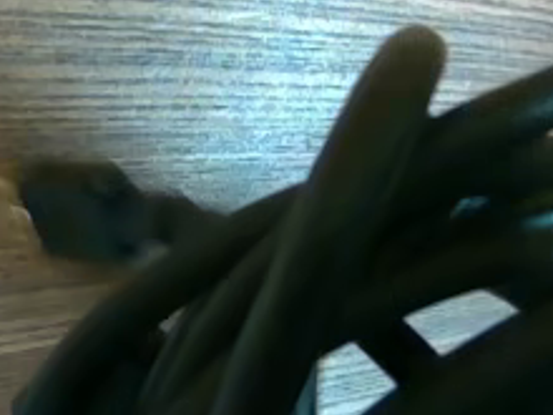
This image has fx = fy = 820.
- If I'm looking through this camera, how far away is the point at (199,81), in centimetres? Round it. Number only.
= 16
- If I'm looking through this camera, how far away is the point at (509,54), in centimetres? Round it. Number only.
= 21
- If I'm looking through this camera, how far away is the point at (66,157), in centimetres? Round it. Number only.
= 14
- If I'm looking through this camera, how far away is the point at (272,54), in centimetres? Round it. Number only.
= 17
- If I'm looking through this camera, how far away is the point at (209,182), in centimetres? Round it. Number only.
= 16
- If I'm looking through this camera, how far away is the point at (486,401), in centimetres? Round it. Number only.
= 8
